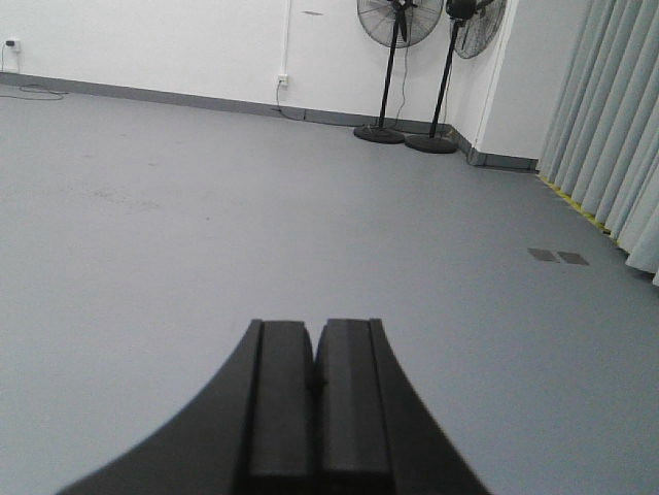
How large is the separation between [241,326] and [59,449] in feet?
1.847

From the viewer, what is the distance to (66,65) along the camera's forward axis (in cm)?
394.5

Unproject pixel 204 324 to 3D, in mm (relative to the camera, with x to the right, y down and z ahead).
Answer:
(-349, 304, 1551)

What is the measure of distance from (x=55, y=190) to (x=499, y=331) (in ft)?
6.427

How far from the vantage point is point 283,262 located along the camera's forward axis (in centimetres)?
194.8

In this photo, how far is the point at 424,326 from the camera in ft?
5.484

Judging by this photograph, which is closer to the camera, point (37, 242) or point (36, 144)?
point (37, 242)

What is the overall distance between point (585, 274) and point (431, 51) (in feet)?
7.335

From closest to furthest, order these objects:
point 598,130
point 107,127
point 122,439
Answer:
point 122,439 → point 598,130 → point 107,127

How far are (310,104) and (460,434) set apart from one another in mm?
3121

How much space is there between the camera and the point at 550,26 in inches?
119.43

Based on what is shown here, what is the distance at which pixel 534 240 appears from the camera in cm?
239.4

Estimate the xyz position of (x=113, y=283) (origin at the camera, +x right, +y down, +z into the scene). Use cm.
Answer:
(-68.1, 19.5, 169.8)

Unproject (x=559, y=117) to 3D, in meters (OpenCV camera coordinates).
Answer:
(1.456, -0.649, 3.126)

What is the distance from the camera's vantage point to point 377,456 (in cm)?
9.0

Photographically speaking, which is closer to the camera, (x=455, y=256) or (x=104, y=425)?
(x=104, y=425)

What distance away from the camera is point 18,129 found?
3.050 m

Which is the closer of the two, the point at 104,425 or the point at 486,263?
the point at 104,425

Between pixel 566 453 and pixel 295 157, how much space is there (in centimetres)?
226.3

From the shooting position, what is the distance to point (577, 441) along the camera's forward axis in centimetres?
129.2

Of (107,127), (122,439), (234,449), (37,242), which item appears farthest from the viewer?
(107,127)

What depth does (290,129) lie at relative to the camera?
3.746 meters

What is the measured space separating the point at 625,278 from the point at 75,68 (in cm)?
389.4
